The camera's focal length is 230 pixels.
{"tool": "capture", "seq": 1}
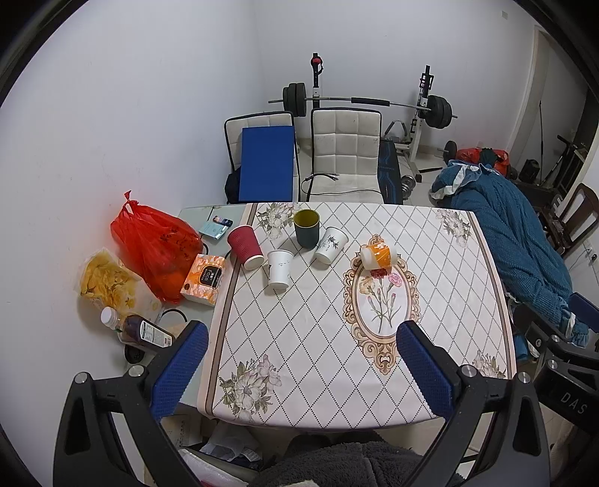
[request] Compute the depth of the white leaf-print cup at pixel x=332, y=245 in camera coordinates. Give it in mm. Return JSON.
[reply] {"result_mm": 606}
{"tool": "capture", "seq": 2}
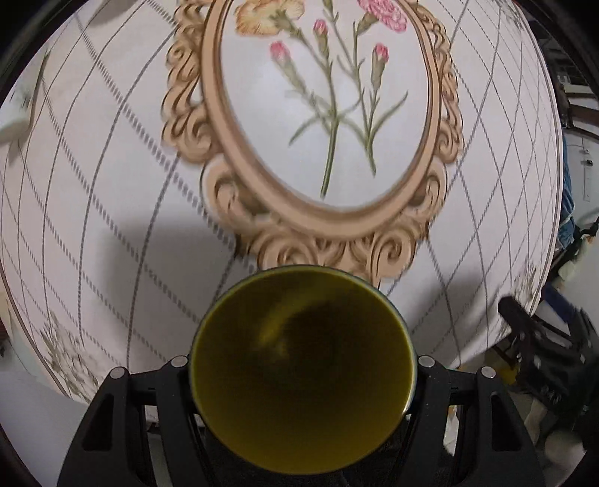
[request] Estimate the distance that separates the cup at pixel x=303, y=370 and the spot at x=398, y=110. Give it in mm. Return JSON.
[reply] {"result_mm": 184}
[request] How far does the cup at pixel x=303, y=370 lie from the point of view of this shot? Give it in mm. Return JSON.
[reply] {"result_mm": 114}
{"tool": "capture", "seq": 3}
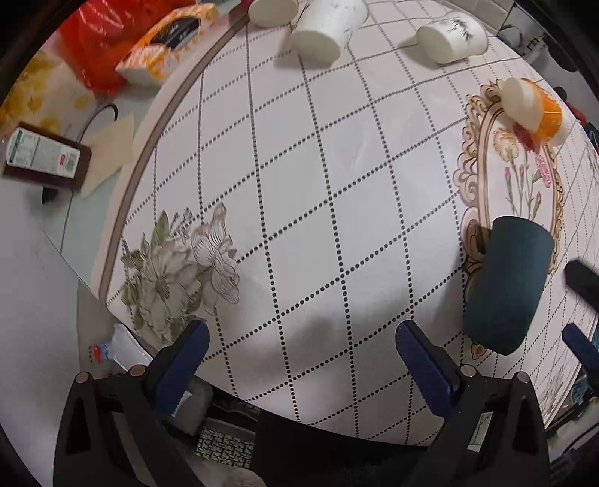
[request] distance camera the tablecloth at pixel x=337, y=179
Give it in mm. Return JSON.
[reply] {"result_mm": 179}
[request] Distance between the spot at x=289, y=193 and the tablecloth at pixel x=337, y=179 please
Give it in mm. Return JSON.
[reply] {"result_mm": 41}
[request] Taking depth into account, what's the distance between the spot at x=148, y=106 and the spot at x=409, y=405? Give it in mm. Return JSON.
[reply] {"result_mm": 451}
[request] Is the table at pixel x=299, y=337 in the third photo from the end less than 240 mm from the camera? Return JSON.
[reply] {"result": false}
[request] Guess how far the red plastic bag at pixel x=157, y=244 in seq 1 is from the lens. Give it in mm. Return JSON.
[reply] {"result_mm": 532}
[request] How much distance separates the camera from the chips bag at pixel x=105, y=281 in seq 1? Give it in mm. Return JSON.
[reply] {"result_mm": 383}
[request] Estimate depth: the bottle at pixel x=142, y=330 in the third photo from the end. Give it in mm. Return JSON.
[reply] {"result_mm": 401}
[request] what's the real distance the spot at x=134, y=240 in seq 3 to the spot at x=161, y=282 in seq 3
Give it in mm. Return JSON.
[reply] {"result_mm": 58}
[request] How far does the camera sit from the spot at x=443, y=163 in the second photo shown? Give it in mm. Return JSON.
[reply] {"result_mm": 151}
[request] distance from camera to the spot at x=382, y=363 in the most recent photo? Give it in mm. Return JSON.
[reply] {"result_mm": 176}
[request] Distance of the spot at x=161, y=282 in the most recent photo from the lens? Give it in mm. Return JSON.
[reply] {"result_mm": 194}
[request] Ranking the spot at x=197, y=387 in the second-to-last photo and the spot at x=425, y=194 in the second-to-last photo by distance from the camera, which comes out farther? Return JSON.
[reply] {"result": "spot at x=425, y=194 in the second-to-last photo"}
